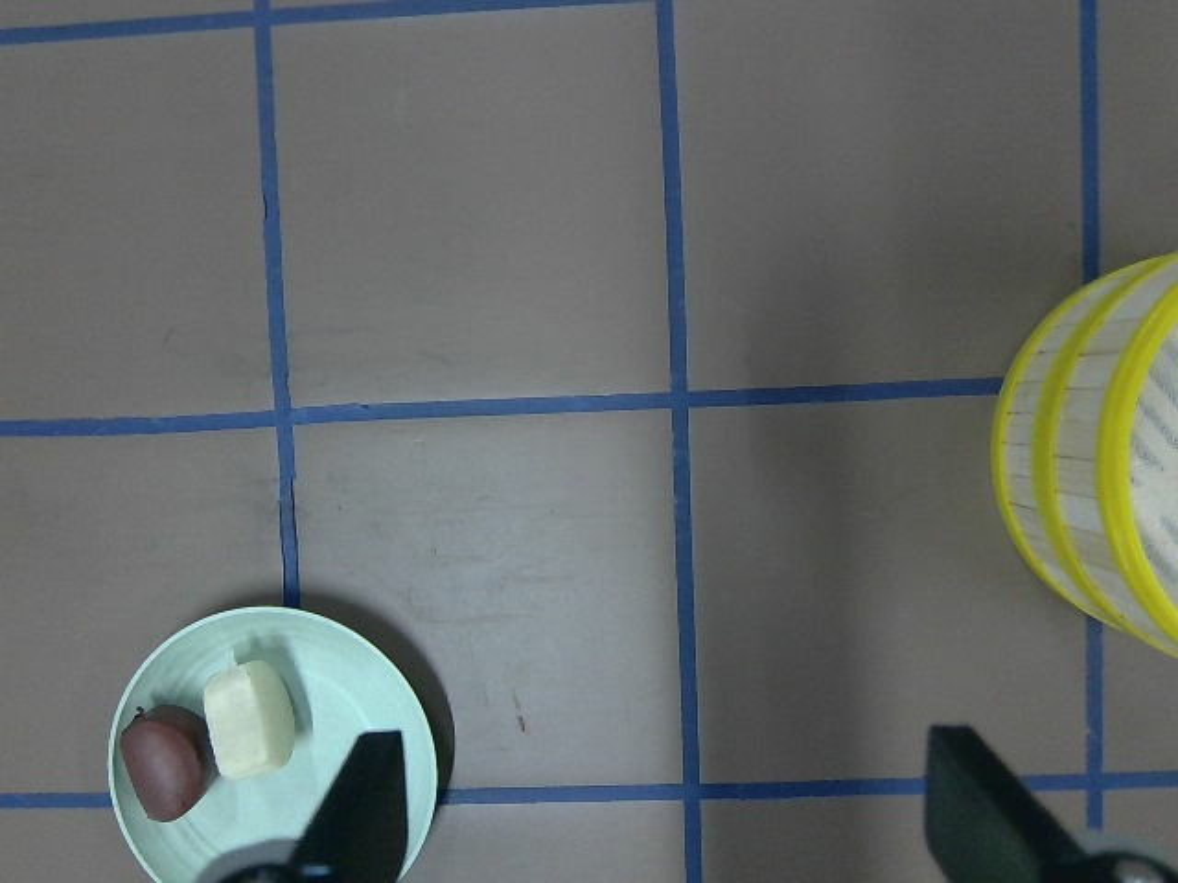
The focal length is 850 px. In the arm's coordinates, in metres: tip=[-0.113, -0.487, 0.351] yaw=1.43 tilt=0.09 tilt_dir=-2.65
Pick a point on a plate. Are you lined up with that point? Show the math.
Plate: pixel (345, 688)
Going straight down, the gripper lands at: (645, 518)
Error right in the image ≈ -0.186 m
Error up in the image ≈ -0.104 m
Image right, in the arm's axes = (cos(yaw), sin(yaw)) = (cos(1.43), sin(1.43)) = (0.140, 0.990)
Image up, in the arm's axes = (-sin(yaw), cos(yaw)) = (-0.990, 0.140)
Move = error right × image right + error up × image up = -0.186 × (0.140, 0.990) + (-0.104) × (-0.990, 0.140) = (0.077, -0.199) m
Target = tip + move = (-0.113, -0.487) + (0.077, -0.199) = (-0.036, -0.686) m
Length of the move = √(0.077² + (-0.199)²) = 0.213 m
Lined up (within 0.02 m)? 0.213 ≥ 0.02, so no
